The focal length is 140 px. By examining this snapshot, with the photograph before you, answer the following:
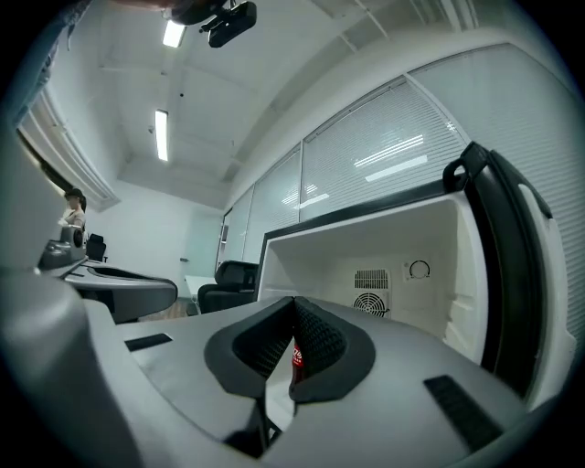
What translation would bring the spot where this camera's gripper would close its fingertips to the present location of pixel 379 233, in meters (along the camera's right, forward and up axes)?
(0.143, 0.096, 0.045)

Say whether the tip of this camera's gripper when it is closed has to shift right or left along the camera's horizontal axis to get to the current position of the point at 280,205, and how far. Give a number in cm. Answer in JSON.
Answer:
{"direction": "left", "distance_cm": 13.8}

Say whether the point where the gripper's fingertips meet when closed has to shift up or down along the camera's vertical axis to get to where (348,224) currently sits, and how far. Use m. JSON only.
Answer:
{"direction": "up", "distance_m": 0.059}

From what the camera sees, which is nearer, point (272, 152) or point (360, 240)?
point (360, 240)

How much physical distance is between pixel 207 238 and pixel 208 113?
2.822 meters

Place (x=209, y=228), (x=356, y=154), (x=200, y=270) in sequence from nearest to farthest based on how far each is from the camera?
(x=356, y=154) < (x=200, y=270) < (x=209, y=228)

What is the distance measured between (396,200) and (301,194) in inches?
38.24

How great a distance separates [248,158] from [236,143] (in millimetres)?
467

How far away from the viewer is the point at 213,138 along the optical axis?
89.15 inches

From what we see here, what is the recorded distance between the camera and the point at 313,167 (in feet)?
3.451

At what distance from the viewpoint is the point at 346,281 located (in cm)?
37.1

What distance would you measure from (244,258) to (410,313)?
70.10 inches

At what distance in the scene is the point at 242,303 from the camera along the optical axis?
0.771m

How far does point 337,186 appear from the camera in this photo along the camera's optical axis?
83.0 cm

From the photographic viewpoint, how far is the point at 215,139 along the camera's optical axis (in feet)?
7.511

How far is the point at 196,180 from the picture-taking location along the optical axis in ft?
10.659

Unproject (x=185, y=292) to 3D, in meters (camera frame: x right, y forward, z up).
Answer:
(-2.676, 2.656, -1.565)

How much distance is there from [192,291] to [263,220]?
41.03 inches

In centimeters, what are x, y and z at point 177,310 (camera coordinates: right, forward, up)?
(-231.9, 200.0, -161.5)

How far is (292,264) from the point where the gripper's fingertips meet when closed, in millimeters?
273

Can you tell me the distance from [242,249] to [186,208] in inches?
98.29

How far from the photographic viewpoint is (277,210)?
4.386 feet

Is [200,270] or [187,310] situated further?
[200,270]

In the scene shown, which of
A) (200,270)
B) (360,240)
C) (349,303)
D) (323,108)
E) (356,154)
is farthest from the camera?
(200,270)

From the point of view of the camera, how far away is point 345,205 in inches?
29.60

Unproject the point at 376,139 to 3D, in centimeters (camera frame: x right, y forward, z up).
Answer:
(47.8, 66.4, 52.8)
